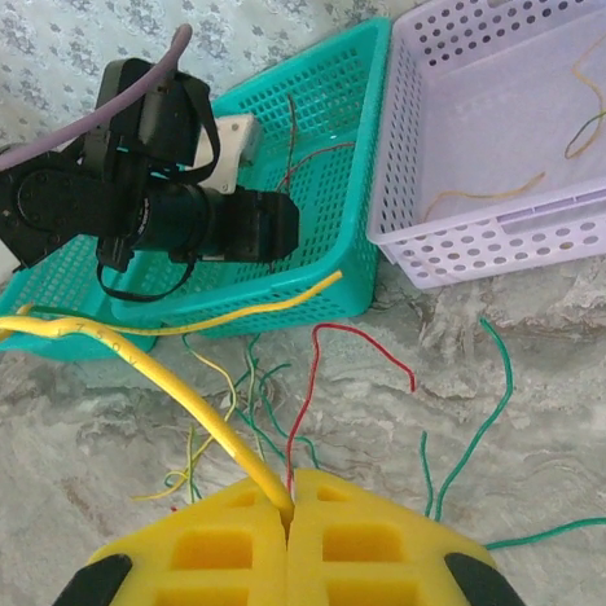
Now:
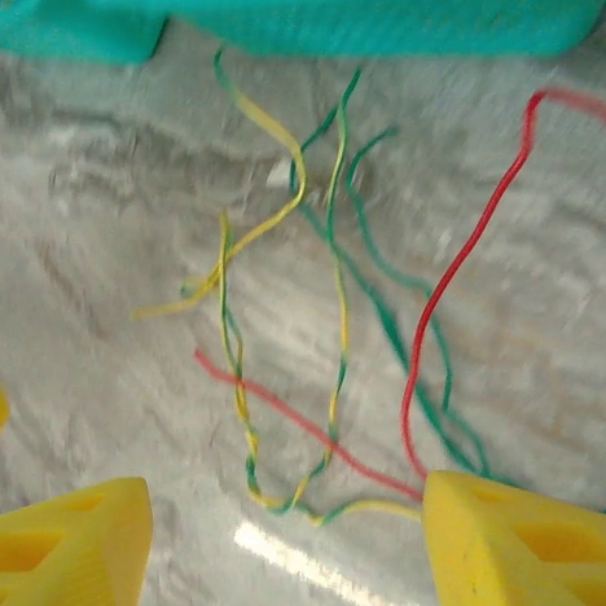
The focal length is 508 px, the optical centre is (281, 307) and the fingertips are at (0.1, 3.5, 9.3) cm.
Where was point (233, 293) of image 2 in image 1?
[200, 478]
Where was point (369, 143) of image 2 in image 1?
[271, 371]
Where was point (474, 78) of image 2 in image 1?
[325, 333]
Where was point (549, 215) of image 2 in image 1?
[369, 391]
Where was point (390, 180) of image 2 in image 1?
[288, 391]
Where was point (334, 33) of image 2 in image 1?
[247, 320]
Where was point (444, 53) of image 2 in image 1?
[309, 324]
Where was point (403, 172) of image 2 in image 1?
[295, 386]
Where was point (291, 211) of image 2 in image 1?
[231, 418]
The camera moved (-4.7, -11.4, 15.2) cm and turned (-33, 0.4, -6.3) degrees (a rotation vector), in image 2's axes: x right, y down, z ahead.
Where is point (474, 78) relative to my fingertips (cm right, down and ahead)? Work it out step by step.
Same point in image 1: (325, 333)
Lens distortion: small
With the camera's turn undone = (325, 333) rotated by (33, -0.4, 6.3) degrees = (342, 19)
Disparity in x = 342 - 474 = -132 px
Pixels from centre = 342 - 281 = 61 px
Depth = (focal length * move right - pixels from centre * move ahead) / disparity = (508 * (-4.7) - 61 * 15.2) / (-132) = (-2387.6 - 927.2) / (-132) = -3314.8 / (-132) = 25.1 cm
Right of the camera ≈ 9.7 cm
Down from the camera ≈ -11.5 cm
Offset = (right, down, depth) - fingertips = (9.7, -11.5, 25.1) - (0.1, 3.5, 9.3) = (9.6, -15.0, 15.8) cm
Would closing now pinch that exact spot? no
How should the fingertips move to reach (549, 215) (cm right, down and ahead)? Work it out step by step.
Same point in image 1: (369, 391)
Lens distortion: small
With the camera's turn undone = (369, 391) rotated by (33, -0.4, 6.3) degrees = (378, 96)
Disparity in x = 378 - 549 = -171 px
Pixels from centre = 378 - 281 = 97 px
Depth = (focal length * move right - pixels from centre * move ahead) / disparity = (508 * (-4.7) - 97 * 15.2) / (-171) = (-2387.6 - 1474.4) / (-171) = -3862 / (-171) = 22.6 cm
Right of the camera ≈ 12.1 cm
Down from the camera ≈ -4.1 cm
Offset = (right, down, depth) - fingertips = (12.1, -4.1, 22.6) - (0.1, 3.5, 9.3) = (12.0, -7.6, 13.3) cm
Would closing now pinch that exact spot? no
